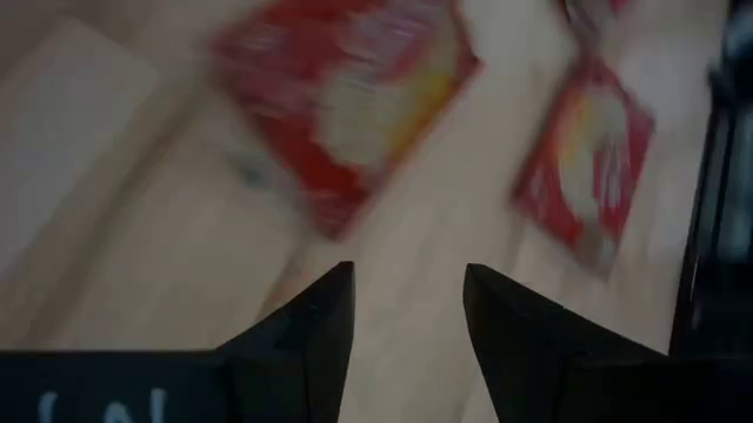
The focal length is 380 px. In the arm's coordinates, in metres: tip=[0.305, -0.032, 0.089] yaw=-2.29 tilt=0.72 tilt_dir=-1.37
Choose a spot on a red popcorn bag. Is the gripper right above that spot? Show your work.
Red popcorn bag: pixel (581, 170)
Where the gripper would land: (311, 288)
Error right in the image: about 0.200 m
Error up in the image: about 0.086 m
Image right, in the arm's axes = (cos(yaw), sin(yaw)) = (cos(-2.29), sin(-2.29)) = (-0.659, -0.752)
Image up, in the arm's axes = (-sin(yaw), cos(yaw)) = (0.752, -0.659)
Move = error right * image right + error up * image up = 0.200 * (-0.659, -0.752) + 0.086 * (0.752, -0.659) = (-0.067, -0.207) m
Goal = tip + move = (0.305, -0.032) + (-0.067, -0.207) = (0.238, -0.239) m
Distance to move = sqrt((-0.067)^2 + (-0.207)^2) = 0.218 m
Lined up (within 0.02 m)? 0.218 >= 0.02, so no
